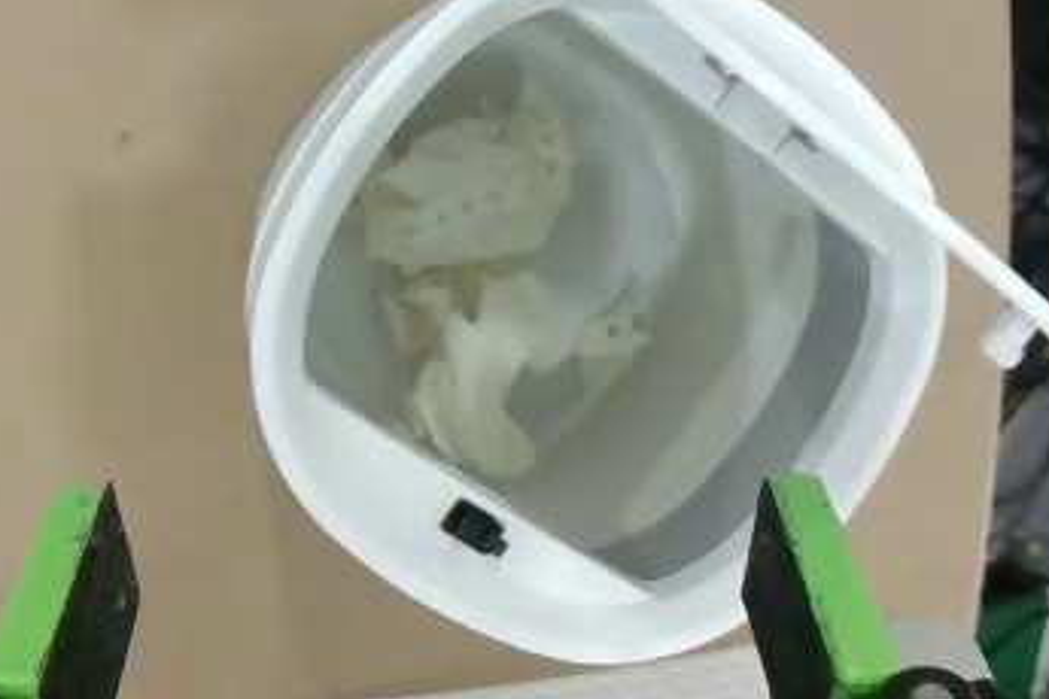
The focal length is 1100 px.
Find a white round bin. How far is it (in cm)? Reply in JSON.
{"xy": [782, 275], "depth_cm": 28.1}
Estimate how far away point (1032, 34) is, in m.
1.267
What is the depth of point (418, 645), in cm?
34.5
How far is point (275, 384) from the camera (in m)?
0.191
